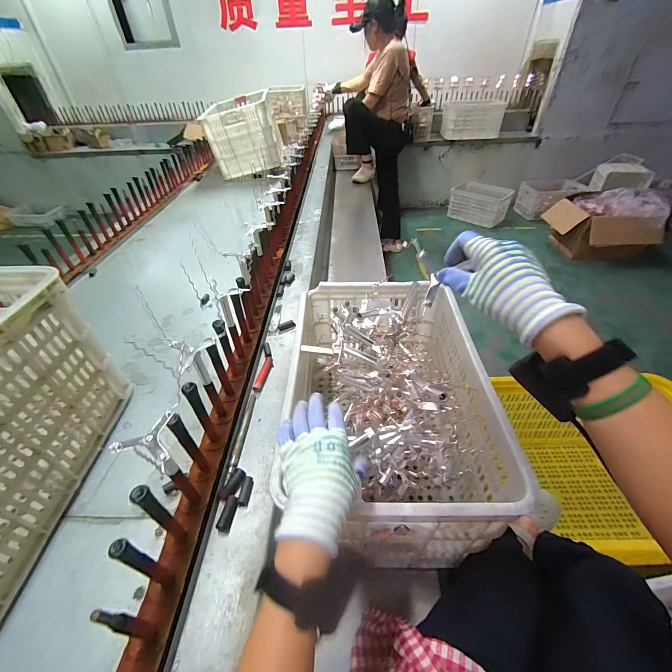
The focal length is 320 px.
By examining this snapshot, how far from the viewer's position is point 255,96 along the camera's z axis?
2.141 metres

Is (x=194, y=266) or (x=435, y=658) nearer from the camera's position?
(x=435, y=658)

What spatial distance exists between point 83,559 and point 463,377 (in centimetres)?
69.4

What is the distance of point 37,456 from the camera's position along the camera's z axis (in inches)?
19.09

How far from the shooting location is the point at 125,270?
1.129 meters

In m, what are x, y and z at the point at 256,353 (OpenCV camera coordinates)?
(-0.188, 0.042, 0.758)

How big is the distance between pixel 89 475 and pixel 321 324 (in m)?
0.569

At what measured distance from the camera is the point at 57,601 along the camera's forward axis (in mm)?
441

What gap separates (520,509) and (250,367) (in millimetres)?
548

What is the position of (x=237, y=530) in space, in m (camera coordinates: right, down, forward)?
(-0.149, 0.297, 0.487)

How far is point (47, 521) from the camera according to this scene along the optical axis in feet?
1.622

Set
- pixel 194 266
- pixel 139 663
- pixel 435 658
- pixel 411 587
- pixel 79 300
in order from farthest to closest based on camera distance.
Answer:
pixel 194 266
pixel 79 300
pixel 411 587
pixel 435 658
pixel 139 663

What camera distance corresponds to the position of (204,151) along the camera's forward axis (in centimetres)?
211.6

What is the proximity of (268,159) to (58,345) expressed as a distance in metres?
1.707

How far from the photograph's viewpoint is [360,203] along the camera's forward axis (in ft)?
7.175

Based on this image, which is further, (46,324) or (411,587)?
(411,587)

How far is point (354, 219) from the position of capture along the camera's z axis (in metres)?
1.942

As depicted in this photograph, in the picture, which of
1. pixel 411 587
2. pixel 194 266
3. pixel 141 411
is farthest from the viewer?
pixel 194 266

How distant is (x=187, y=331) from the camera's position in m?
0.845

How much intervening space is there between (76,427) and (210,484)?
0.271 meters

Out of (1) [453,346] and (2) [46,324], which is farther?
(1) [453,346]

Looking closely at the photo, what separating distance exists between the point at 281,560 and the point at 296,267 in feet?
3.015

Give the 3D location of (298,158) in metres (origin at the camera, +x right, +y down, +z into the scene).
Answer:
(-0.182, -0.852, 1.534)
